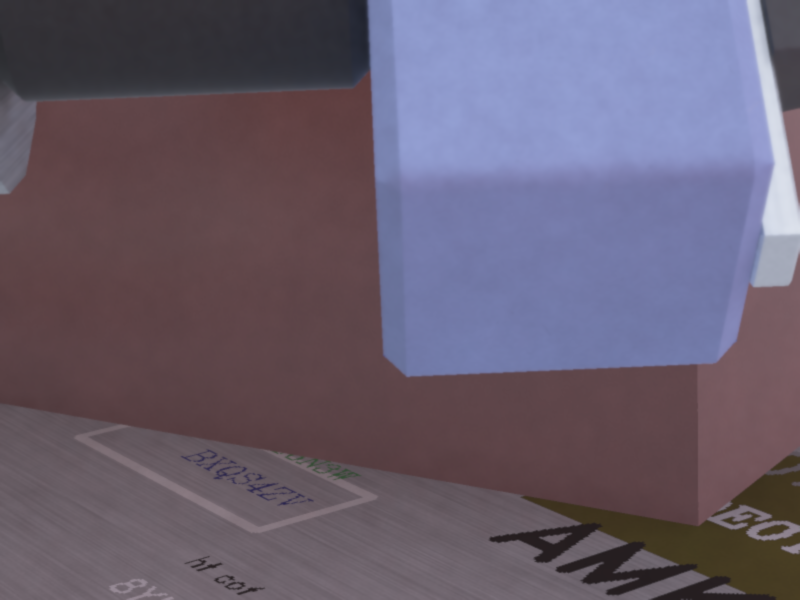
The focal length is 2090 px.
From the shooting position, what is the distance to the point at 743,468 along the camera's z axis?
0.546 meters

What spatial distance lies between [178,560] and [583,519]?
0.338 feet

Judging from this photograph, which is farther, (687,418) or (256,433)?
(256,433)

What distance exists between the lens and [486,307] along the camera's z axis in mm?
297

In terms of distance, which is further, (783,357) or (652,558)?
(783,357)

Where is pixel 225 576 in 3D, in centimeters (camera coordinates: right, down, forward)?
(-4.2, 6.7, 50.6)

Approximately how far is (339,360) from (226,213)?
52 mm

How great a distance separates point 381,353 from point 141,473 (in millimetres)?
76

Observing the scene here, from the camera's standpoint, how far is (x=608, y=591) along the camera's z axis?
0.487m

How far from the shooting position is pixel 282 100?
0.562 metres

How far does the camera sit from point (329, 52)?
0.316 m

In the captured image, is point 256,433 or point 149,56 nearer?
point 149,56

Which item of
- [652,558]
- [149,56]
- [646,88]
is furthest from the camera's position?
[652,558]

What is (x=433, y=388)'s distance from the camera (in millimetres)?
558

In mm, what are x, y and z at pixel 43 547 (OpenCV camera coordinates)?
(-90, 63, 529)

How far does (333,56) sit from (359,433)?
26.9 cm

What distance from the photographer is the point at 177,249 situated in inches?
23.40

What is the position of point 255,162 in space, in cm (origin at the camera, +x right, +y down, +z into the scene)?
(-4.0, -3.8, 57.2)

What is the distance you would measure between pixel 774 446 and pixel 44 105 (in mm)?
231

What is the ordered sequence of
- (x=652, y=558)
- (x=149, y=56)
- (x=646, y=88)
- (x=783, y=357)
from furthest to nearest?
(x=783, y=357), (x=652, y=558), (x=149, y=56), (x=646, y=88)

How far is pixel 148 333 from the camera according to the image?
0.608m

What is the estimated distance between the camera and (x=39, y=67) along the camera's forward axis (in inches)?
12.43
